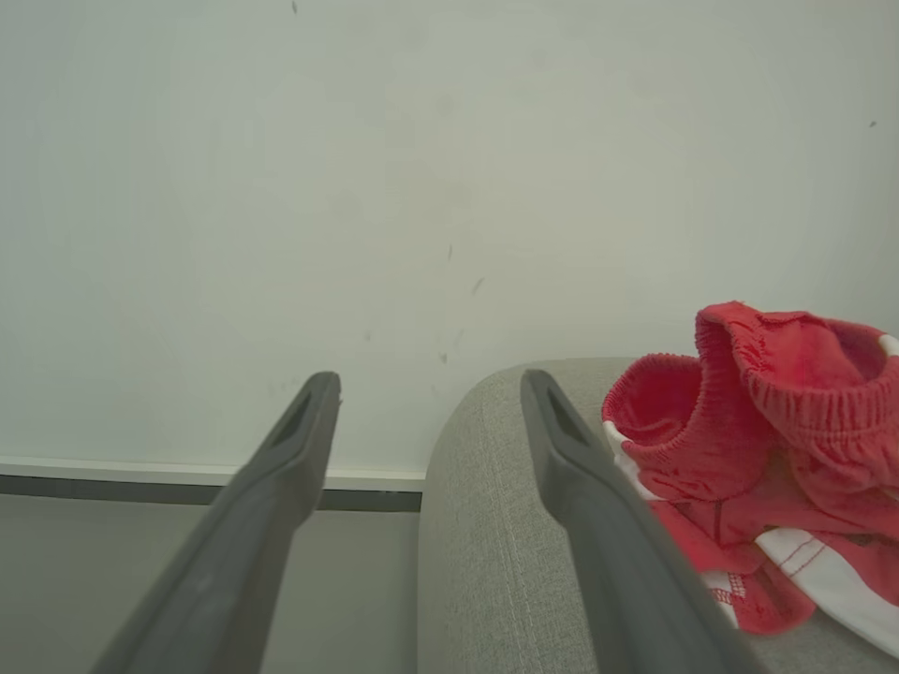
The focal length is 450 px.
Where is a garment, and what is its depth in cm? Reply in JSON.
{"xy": [788, 436], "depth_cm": 15.9}
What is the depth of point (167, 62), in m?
0.393
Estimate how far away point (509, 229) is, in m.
0.476
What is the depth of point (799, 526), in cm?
18.1
